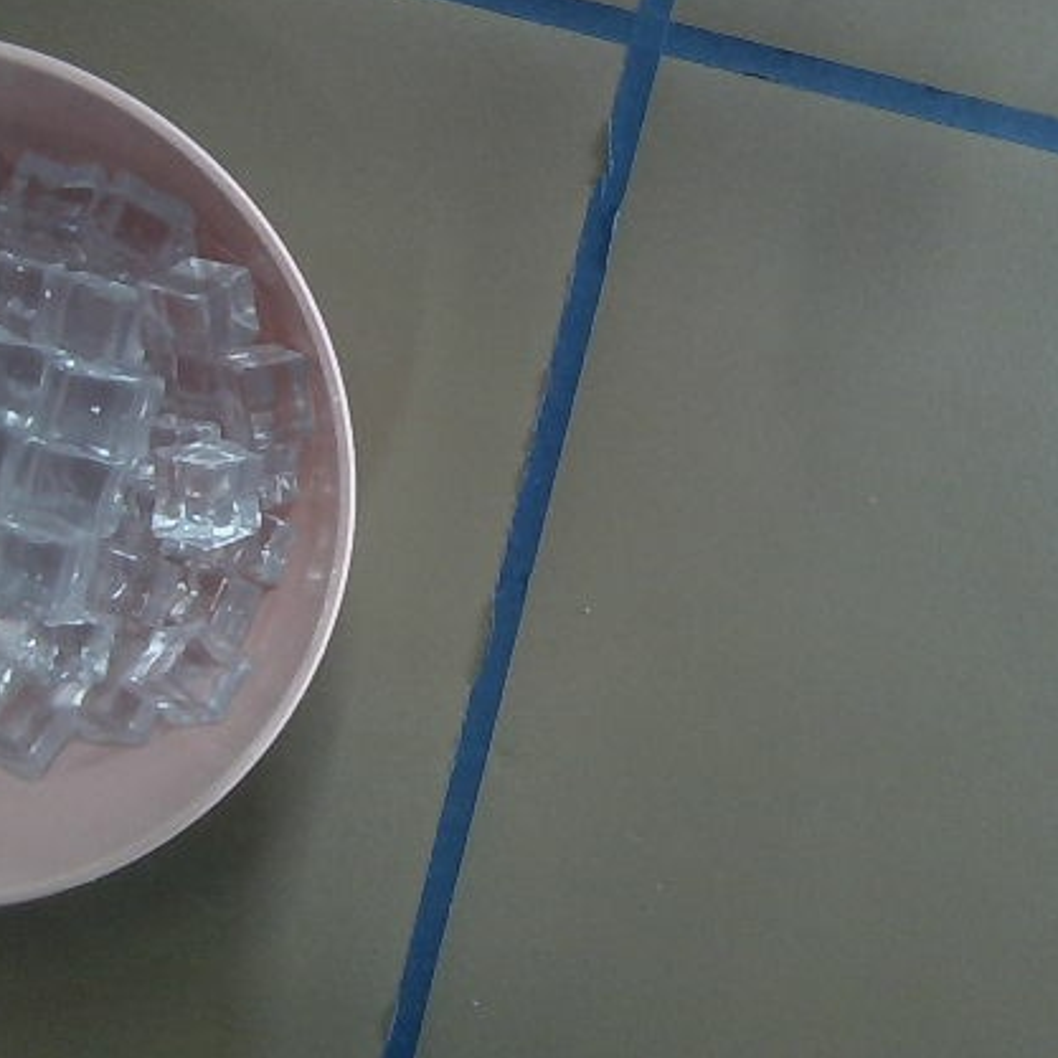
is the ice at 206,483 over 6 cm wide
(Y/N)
N
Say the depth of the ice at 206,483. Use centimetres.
31.3 cm
